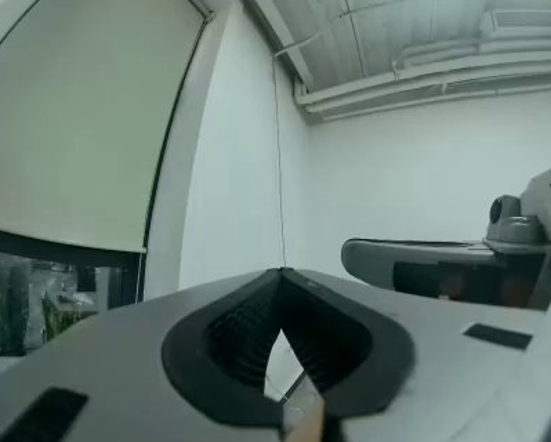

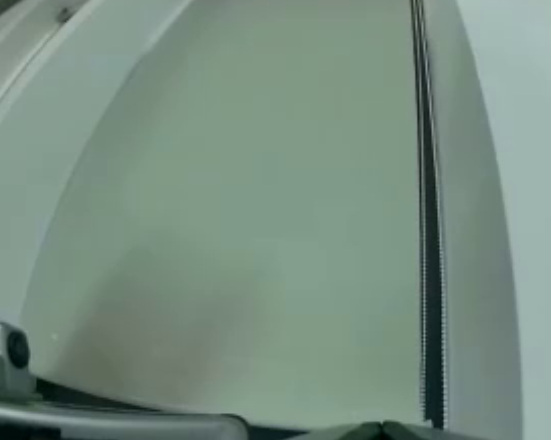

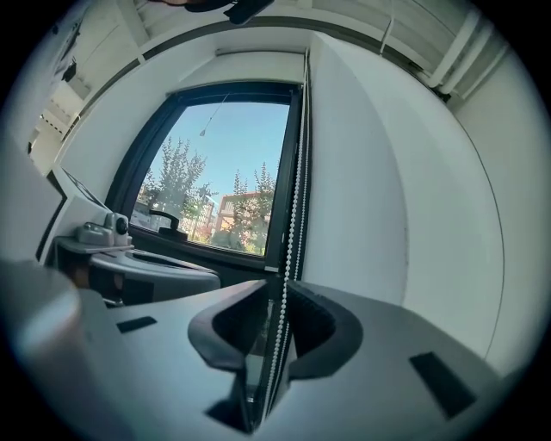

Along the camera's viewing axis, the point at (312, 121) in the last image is 36cm out.
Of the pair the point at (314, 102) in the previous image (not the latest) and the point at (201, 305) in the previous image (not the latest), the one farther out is the point at (314, 102) in the previous image (not the latest).
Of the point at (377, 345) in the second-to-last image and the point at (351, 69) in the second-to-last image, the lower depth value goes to the point at (377, 345) in the second-to-last image.
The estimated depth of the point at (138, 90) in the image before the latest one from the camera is 77cm.
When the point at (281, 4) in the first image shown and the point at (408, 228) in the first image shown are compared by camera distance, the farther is the point at (408, 228) in the first image shown.
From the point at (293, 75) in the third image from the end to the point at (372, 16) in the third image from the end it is 93cm.
